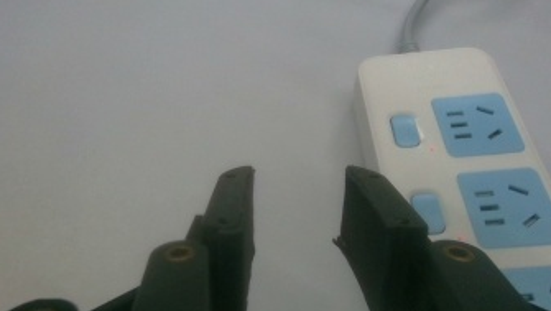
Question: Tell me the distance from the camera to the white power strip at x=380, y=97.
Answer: ~18.2 cm.

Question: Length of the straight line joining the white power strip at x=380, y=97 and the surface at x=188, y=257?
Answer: ~14.3 cm.

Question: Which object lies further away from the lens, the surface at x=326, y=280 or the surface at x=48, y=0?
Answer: The surface at x=48, y=0.

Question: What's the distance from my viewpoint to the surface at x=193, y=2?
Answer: ~27.7 cm.

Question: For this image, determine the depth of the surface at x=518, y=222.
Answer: ~14.4 cm.

